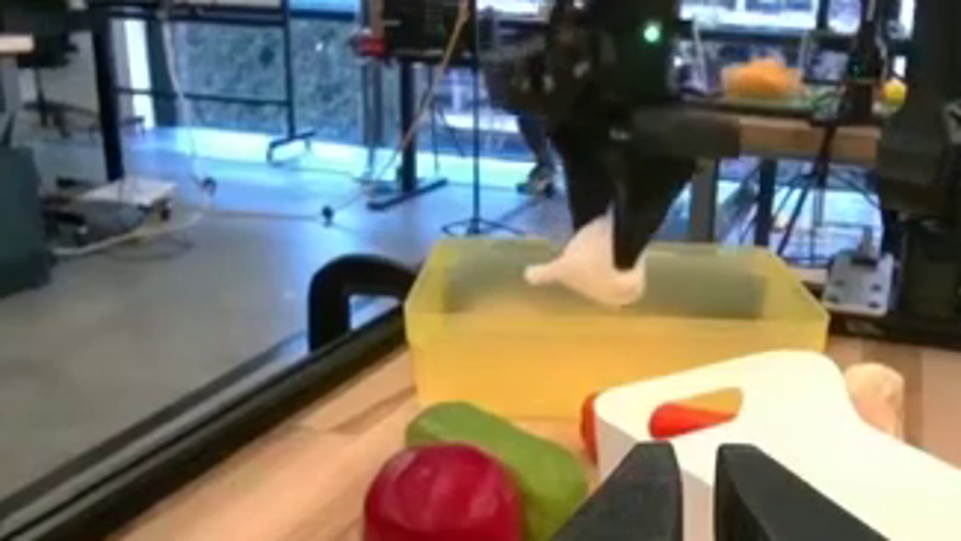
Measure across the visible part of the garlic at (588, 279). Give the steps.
Actual size ≈ 4.6 cm
Edge pixels: (566, 246), (608, 307)
Size in the image = √((608 - 566)² + (307 - 246)²) = 74 px
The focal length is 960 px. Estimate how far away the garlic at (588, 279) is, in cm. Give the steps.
Distance = focal length · actual size / size in the image = 960 · 4.6 / 74 = 59.7 cm
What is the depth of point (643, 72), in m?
0.53
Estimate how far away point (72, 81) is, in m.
4.33
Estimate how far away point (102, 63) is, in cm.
405.8
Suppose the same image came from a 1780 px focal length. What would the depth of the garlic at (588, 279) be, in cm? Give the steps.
Distance = focal length · actual size / size in the image = 1780 · 4.6 / 74 = 110.6 cm
